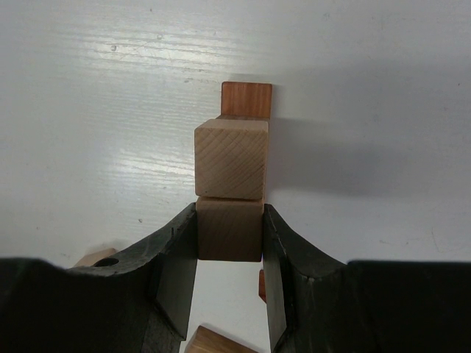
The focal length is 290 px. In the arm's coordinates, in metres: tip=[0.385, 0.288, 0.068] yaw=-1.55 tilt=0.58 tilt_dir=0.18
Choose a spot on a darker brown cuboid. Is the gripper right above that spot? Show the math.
Darker brown cuboid: pixel (229, 230)
Spot straight below the gripper: (231, 210)
Error right in the image ≈ 0.003 m
Error up in the image ≈ -0.001 m
Image right, in the arm's axes = (cos(yaw), sin(yaw)) = (cos(-1.55), sin(-1.55)) = (0.021, -1.000)
Image up, in the arm's axes = (-sin(yaw), cos(yaw)) = (1.000, 0.021)
Move = error right × image right + error up × image up = 0.003 × (0.021, -1.000) + (-0.001) × (1.000, 0.021) = (-0.001, -0.003) m
New position = tip + move = (0.385, 0.288) + (-0.001, -0.003) = (0.384, 0.285) m
Length of the move = √((-0.001)² + (-0.003)²) = 0.003 m
Lined up (within 0.02 m)? 0.003 < 0.02, so yes
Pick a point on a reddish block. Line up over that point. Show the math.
Reddish block: pixel (246, 99)
Spot straight below the gripper: (231, 210)
Error right in the image ≈ 0.004 m
Error up in the image ≈ 0.053 m
Image right, in the arm's axes = (cos(yaw), sin(yaw)) = (cos(-1.55), sin(-1.55)) = (0.021, -1.000)
Image up, in the arm's axes = (-sin(yaw), cos(yaw)) = (1.000, 0.021)
Move = error right × image right + error up × image up = 0.004 × (0.021, -1.000) + 0.053 × (1.000, 0.021) = (0.053, -0.003) m
New position = tip + move = (0.385, 0.288) + (0.053, -0.003) = (0.438, 0.285) m
Length of the move = √(0.053² + (-0.003)²) = 0.053 m
Lined up before the move (within 0.02 m)? 0.053 ≥ 0.02, so no
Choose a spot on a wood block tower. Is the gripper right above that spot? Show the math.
Wood block tower: pixel (229, 157)
Spot straight below the gripper: (231, 210)
Error right in the image ≈ 0.003 m
Error up in the image ≈ 0.032 m
Image right, in the arm's axes = (cos(yaw), sin(yaw)) = (cos(-1.55), sin(-1.55)) = (0.021, -1.000)
Image up, in the arm's axes = (-sin(yaw), cos(yaw)) = (1.000, 0.021)
Move = error right × image right + error up × image up = 0.003 × (0.021, -1.000) + 0.032 × (1.000, 0.021) = (0.032, -0.002) m
New position = tip + move = (0.385, 0.288) + (0.032, -0.002) = (0.417, 0.286) m
Length of the move = √(0.032² + (-0.002)²) = 0.032 m
Lined up (within 0.02 m)? 0.032 ≥ 0.02, so no
